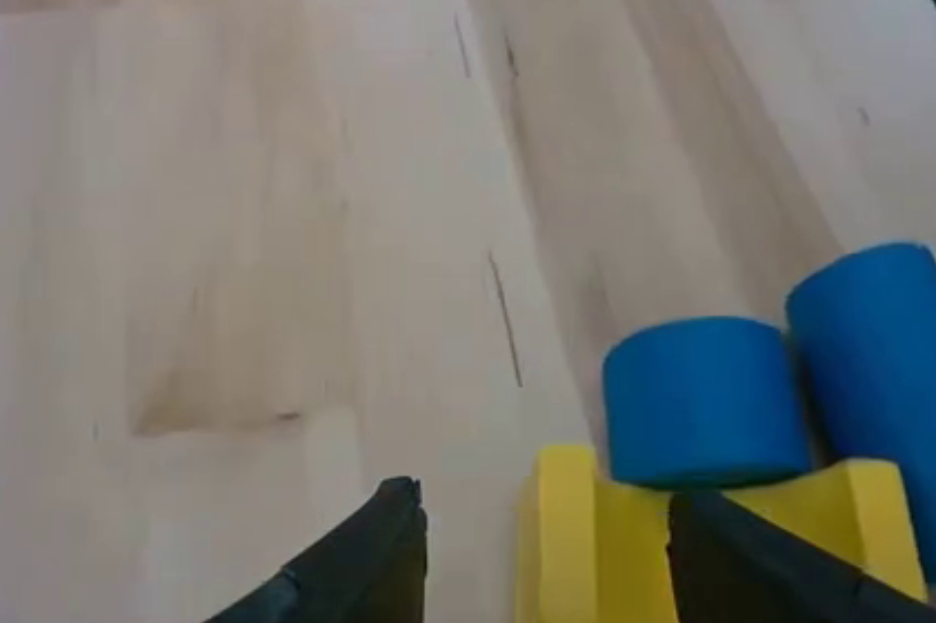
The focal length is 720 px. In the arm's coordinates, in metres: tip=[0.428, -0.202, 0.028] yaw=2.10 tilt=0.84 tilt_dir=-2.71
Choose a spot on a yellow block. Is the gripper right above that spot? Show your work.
Yellow block: at (634, 581)
Going straight down, the gripper lands at: (545, 518)
Gap right in the image ≈ 0.018 m
Gap up in the image ≈ -0.006 m
Image right, in the arm's axes = (cos(yaw), sin(yaw)) = (cos(2.10), sin(2.10)) = (-0.505, 0.863)
Image up, in the arm's axes = (-sin(yaw), cos(yaw)) = (-0.863, -0.505)
Move = gap right · image right + gap up · image up = 0.018 · (-0.505, 0.863) + (-0.006) · (-0.863, -0.505) = (-0.004, 0.019) m
New position = tip + move = (0.428, -0.202) + (-0.004, 0.019) = (0.424, -0.183) m
Distance to move = √((-0.004)² + 0.019²) = 0.019 m
Lined up (within 0.02 m)? 0.019 < 0.02, so yes
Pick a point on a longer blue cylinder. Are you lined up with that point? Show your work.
Longer blue cylinder: at (925, 406)
Going straight down, the gripper lands at: (545, 518)
Gap right in the image ≈ 0.068 m
Gap up in the image ≈ 0.022 m
Image right, in the arm's axes = (cos(yaw), sin(yaw)) = (cos(2.10), sin(2.10)) = (-0.505, 0.863)
Image up, in the arm's axes = (-sin(yaw), cos(yaw)) = (-0.863, -0.505)
Move = gap right · image right + gap up · image up = 0.068 · (-0.505, 0.863) + 0.022 · (-0.863, -0.505) = (-0.053, 0.048) m
New position = tip + move = (0.428, -0.202) + (-0.053, 0.048) = (0.375, -0.154) m
Distance to move = √((-0.053)² + 0.048²) = 0.072 m
Lined up (within 0.02 m)? 0.072 ≥ 0.02, so no
